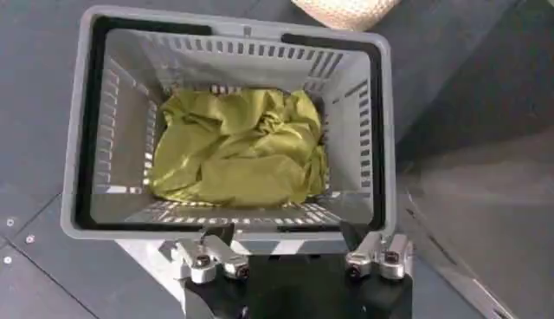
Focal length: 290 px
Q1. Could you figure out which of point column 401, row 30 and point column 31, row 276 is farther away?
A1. As for point column 401, row 30 and point column 31, row 276, the farther away is point column 401, row 30.

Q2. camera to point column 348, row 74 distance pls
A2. The distance from the camera to point column 348, row 74 is 461 mm.

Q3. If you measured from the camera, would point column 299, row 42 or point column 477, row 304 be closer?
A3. Of the two, point column 299, row 42 and point column 477, row 304, the one nearest the camera is point column 299, row 42.

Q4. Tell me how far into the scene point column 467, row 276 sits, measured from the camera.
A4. The distance from the camera to point column 467, row 276 is 505 mm.

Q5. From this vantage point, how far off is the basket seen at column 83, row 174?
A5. The camera is separated from the basket seen at column 83, row 174 by 347 mm.

